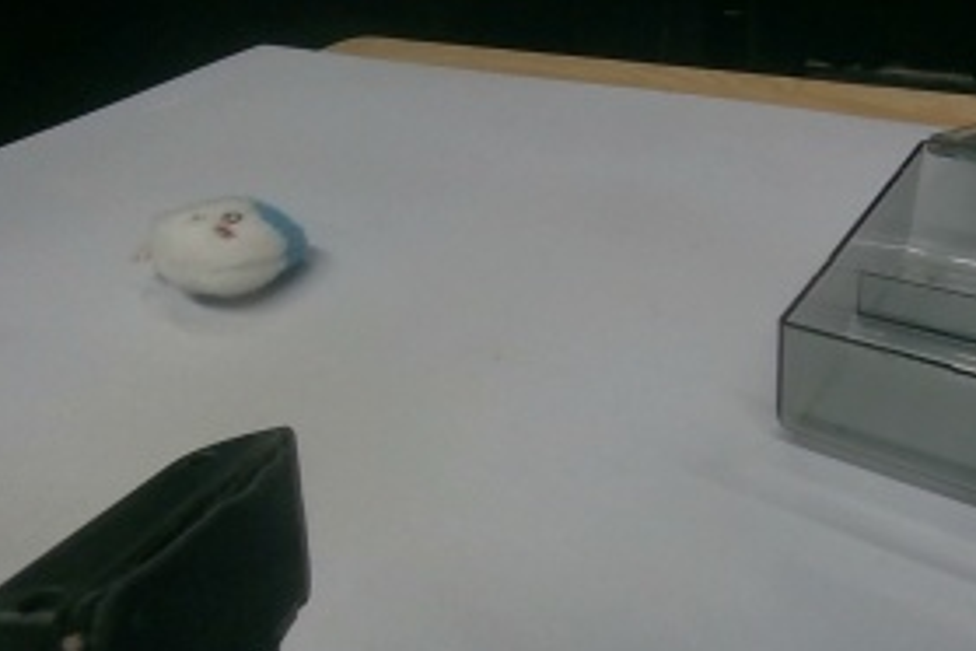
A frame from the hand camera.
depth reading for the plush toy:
30.1 centimetres
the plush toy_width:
5.6 centimetres
